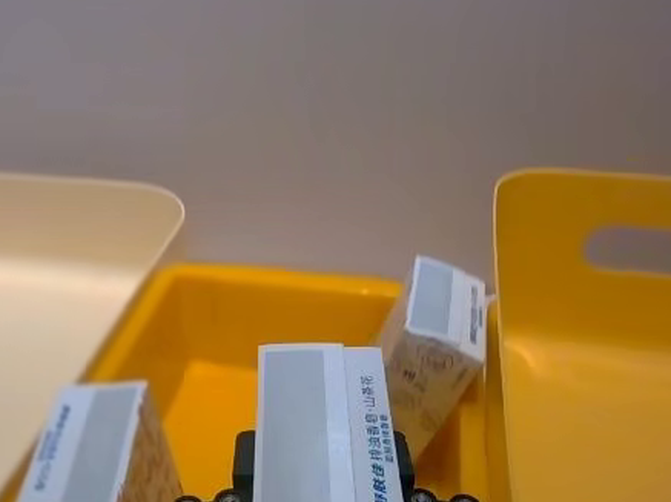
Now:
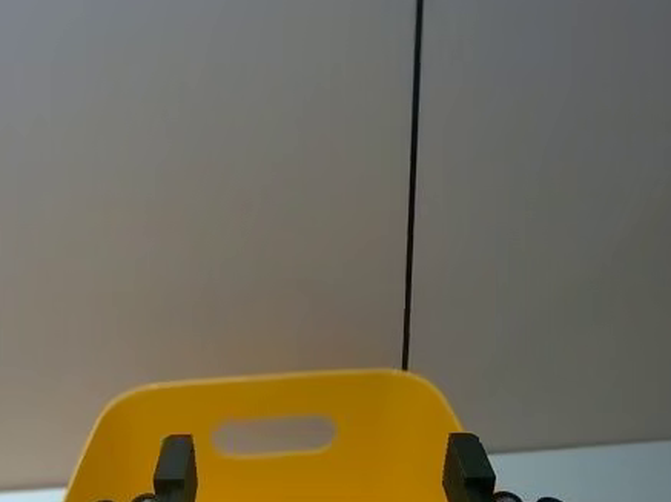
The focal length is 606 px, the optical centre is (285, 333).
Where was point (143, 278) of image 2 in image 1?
[543, 50]
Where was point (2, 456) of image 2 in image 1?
[317, 240]
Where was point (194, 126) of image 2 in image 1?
out of view
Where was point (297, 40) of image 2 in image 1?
out of view
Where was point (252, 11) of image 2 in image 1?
out of view
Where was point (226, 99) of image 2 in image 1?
out of view
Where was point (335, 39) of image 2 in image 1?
out of view
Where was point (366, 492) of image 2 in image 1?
out of view
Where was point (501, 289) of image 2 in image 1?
out of view
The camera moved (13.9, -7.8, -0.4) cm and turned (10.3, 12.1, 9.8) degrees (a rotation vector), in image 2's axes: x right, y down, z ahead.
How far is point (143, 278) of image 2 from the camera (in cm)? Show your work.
Same point in image 1: (543, 50)
Lens distortion: small
Without the rotation = (543, 50) rotated by (-10.3, -12.1, -9.8) degrees = (355, 161)
Parallax in x = 355 - 143 = 212 px
Pixels from centre = 355 - 285 = 70 px
Depth = (focal length * move right - pixels from centre * move ahead) / parallax = (606 * 13.9 - 70 * (-0.4)) / 212 = (8423.4 - (-28)) / 212 = 8451.4 / 212 = 39.9 cm
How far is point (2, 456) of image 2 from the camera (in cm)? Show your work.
Same point in image 1: (317, 240)
Lens distortion: small
Without the rotation = (317, 240) rotated by (-10.3, -12.1, -9.8) degrees = (182, 356)
Parallax in x = 182 - 2 = 180 px
Pixels from centre = 182 - 285 = -103 px
Depth = (focal length * move right - pixels from centre * move ahead) / parallax = (606 * 13.9 - (-103) * (-0.4)) / 180 = (8423.4 - 41.2) / 180 = 8382.2 / 180 = 46.6 cm
